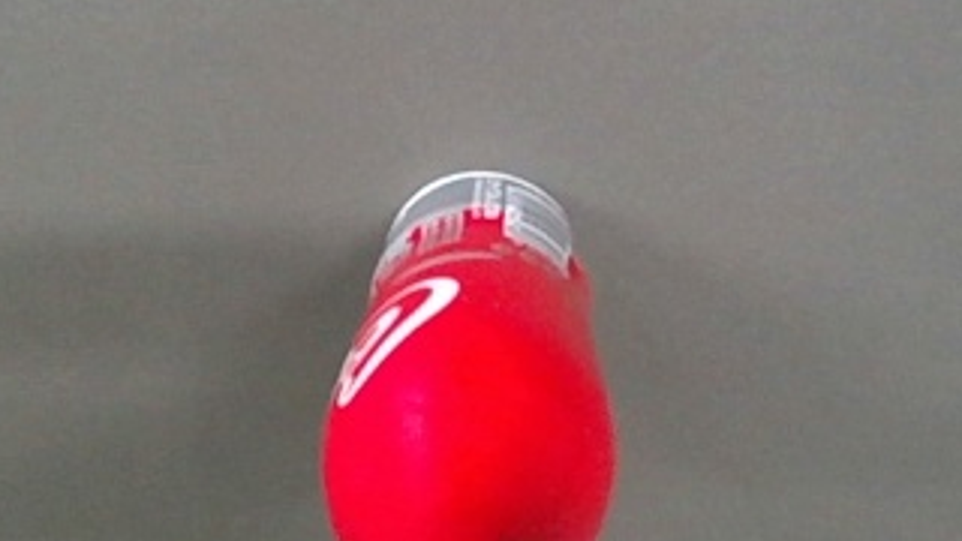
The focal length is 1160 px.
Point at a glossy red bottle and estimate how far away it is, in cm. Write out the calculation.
Position in the image: (470, 428)
Edges: (332, 521), (602, 521)
Apparent size = 602 - 332 = 270 px
Physical size ≈ 4.0 cm
Depth = focal length * physical size / apparent size = 1160 * 4.0 / 270 = 17.2 cm
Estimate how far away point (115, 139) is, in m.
0.290
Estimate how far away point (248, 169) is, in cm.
29.3
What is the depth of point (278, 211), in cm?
29.6
